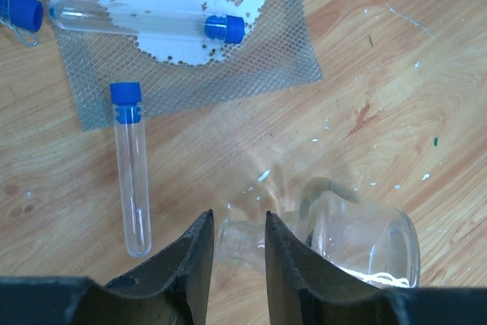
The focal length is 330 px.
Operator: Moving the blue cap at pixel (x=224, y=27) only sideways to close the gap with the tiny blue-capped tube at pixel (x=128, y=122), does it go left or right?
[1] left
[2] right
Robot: [1]
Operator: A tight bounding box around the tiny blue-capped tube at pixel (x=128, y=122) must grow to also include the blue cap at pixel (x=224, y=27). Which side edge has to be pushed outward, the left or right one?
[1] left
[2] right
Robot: [2]
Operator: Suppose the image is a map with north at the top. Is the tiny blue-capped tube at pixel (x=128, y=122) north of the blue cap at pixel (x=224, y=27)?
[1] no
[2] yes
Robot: [1]
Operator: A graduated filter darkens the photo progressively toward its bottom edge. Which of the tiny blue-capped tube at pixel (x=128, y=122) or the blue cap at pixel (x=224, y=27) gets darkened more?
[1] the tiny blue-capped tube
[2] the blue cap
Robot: [1]
